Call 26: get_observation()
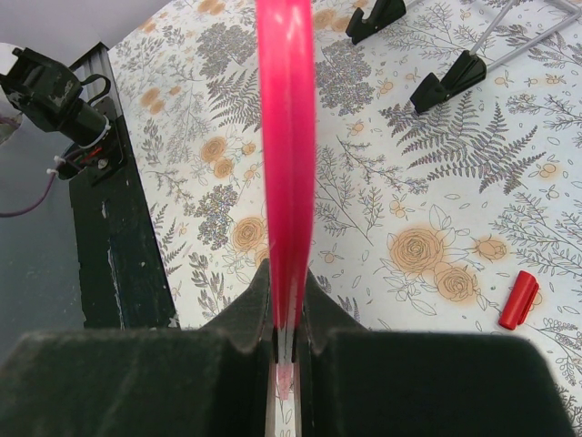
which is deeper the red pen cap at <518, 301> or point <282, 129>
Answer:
red pen cap at <518, 301>
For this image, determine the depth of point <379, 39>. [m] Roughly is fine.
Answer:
0.43
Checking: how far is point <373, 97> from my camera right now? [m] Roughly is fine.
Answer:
0.39
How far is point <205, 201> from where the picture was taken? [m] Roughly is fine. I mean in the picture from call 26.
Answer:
0.43
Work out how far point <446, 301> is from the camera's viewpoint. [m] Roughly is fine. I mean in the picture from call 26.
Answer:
0.27
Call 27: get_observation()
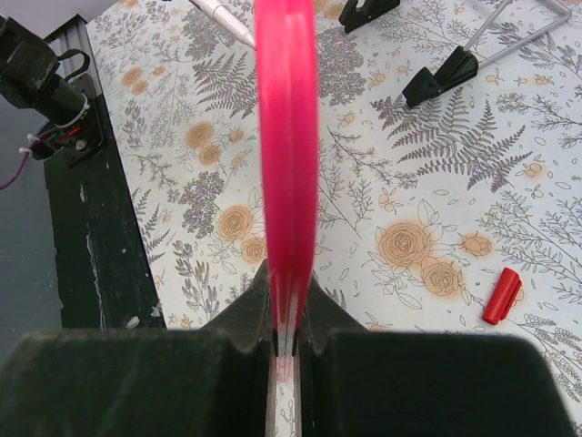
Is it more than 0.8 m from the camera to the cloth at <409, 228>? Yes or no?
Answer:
no
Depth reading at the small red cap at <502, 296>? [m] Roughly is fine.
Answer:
0.26
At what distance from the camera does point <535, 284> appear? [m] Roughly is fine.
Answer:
0.26
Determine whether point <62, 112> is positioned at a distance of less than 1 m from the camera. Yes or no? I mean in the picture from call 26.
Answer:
yes
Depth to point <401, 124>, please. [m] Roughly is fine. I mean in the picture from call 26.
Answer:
0.36
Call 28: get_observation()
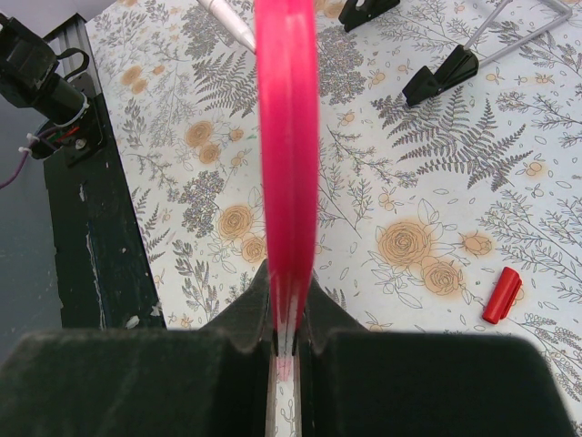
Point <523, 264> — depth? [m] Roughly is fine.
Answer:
0.27
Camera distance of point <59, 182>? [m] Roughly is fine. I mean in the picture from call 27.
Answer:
0.51
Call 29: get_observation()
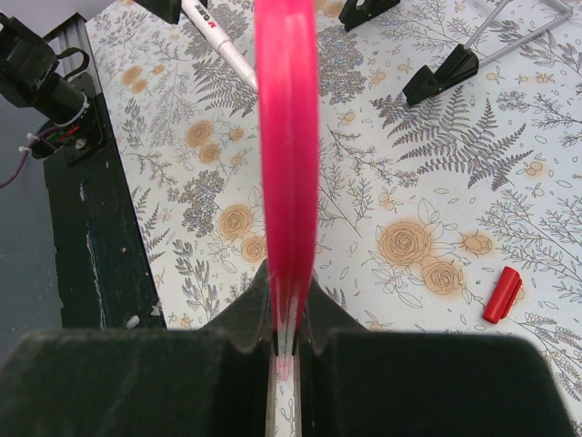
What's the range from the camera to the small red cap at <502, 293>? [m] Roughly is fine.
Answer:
0.26
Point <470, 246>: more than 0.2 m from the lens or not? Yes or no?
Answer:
yes
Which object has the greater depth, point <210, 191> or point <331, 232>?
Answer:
point <210, 191>
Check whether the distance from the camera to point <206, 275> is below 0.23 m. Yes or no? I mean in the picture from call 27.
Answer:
no
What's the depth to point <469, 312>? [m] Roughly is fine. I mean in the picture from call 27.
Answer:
0.27
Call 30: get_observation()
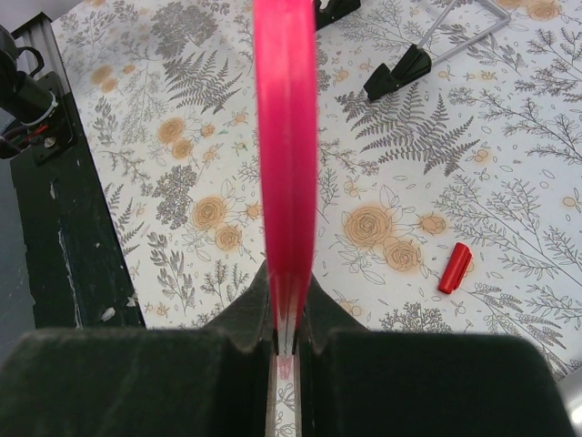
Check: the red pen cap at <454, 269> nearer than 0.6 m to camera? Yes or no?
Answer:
yes
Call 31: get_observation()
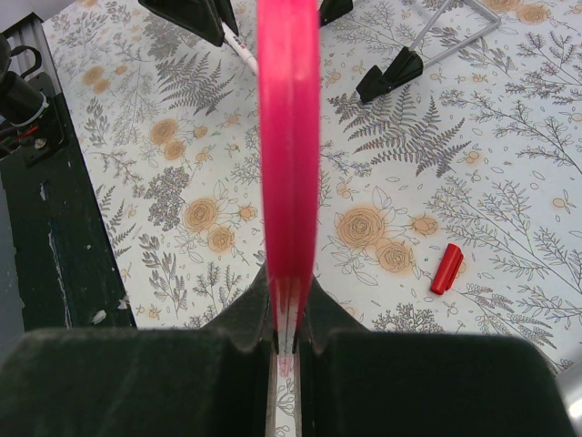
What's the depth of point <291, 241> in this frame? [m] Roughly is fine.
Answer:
0.06
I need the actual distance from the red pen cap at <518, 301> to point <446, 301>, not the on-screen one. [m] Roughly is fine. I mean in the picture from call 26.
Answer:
0.05
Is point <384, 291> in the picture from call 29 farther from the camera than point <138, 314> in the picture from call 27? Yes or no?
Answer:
no
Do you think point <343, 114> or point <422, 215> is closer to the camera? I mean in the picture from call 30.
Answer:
point <422, 215>
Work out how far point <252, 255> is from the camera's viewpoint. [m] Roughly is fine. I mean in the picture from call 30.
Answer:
0.35
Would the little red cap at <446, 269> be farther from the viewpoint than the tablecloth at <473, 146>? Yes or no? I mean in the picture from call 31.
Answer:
no
